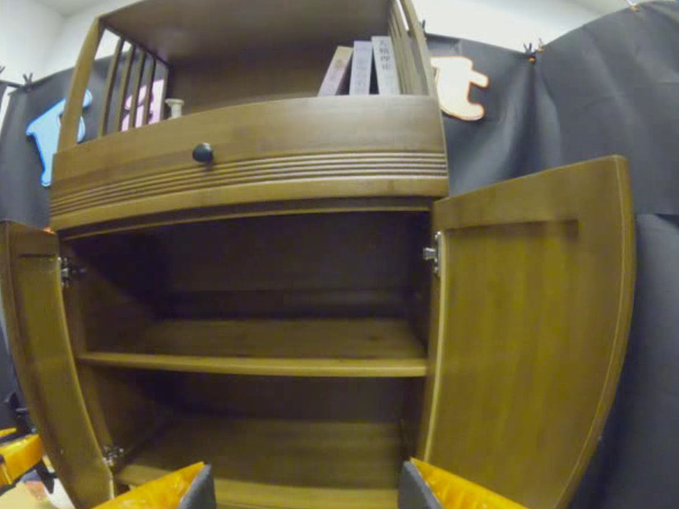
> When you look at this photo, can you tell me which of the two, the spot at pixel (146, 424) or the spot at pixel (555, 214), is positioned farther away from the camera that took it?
the spot at pixel (146, 424)
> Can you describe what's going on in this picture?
A wooden cabinet stands with both of its lower doors open, showing two empty shelf spaces below a closed drawer. A few books lean on the open shelf at the top, and dark sheets with colourful cut-out shapes hang behind it. Orange gripper fingers poke in at the bottom of the view.
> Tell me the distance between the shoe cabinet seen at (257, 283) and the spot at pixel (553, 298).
27.3 in
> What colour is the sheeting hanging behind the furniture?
The sheeting is dark grey, close to black.
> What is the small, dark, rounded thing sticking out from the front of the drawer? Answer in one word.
Knob
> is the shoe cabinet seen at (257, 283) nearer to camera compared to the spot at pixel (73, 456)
no
